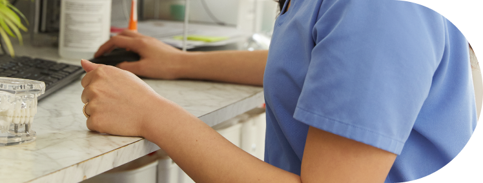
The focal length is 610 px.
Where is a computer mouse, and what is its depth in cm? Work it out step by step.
Pixel: (116, 57)
Opposite edges: (90, 60), (139, 55)
Size in pixels = √((139 - 90)² + (60 - 55)²) = 49 px
Real size ≈ 10.0 cm
Distance = focal length · real size / size in pixels = 610 · 10.0 / 49 = 124.5 cm
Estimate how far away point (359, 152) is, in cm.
80.8
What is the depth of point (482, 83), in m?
0.886
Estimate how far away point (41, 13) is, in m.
1.508
